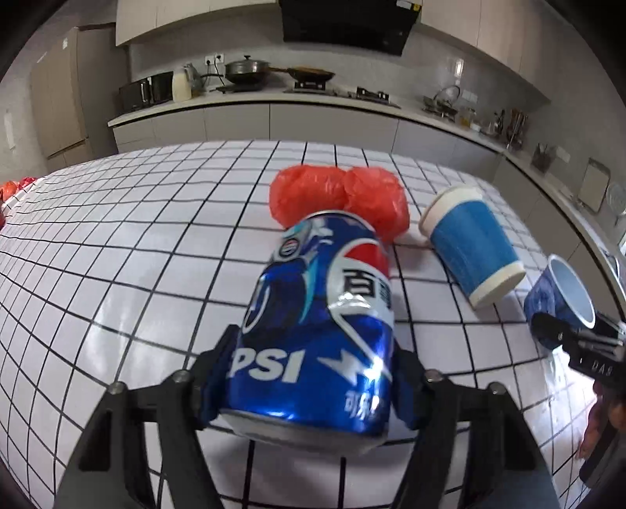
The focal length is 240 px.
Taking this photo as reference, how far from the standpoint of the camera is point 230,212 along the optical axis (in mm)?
227

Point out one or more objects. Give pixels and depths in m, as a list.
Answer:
- blue Pepsi can (321, 325): 0.081 m
- crumpled red plastic bag (340, 200): 0.164 m

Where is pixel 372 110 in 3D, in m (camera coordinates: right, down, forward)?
(0.390, -0.917, 1.136)

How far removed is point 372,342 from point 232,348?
0.06m

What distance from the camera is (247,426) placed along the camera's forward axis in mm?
72

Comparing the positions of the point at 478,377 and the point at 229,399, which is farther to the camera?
the point at 478,377

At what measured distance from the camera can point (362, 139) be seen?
1.26 meters

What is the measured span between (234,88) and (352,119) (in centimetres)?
80.8

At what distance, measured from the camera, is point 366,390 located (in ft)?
0.23

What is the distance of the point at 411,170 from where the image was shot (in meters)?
0.33

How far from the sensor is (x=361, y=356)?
7.5 cm

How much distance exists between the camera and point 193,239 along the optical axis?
20.0 cm

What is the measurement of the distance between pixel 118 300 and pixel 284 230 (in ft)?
0.52

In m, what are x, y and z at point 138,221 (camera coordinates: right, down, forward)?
(-0.186, -0.052, 0.217)

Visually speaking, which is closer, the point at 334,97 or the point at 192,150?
the point at 192,150

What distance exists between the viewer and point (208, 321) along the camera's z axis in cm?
14.7

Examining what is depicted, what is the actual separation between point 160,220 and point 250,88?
150.3cm

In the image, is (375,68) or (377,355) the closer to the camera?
(377,355)
